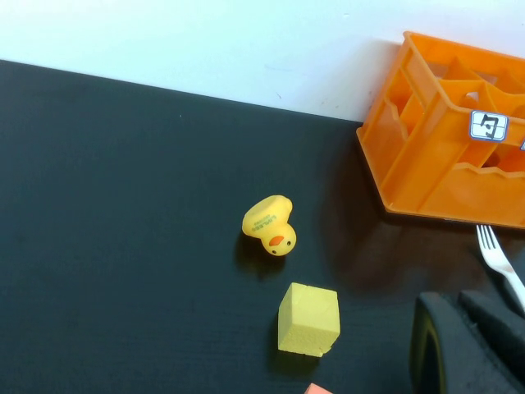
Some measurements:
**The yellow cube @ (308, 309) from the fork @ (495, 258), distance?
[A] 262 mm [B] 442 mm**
[A]

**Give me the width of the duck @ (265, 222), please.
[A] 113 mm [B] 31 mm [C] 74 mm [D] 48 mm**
[D]

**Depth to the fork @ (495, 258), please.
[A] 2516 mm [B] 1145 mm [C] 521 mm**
[C]

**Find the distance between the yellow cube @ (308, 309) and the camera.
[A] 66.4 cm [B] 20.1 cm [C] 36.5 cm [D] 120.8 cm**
[C]

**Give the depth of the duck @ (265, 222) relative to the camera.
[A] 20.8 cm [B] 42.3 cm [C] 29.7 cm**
[B]

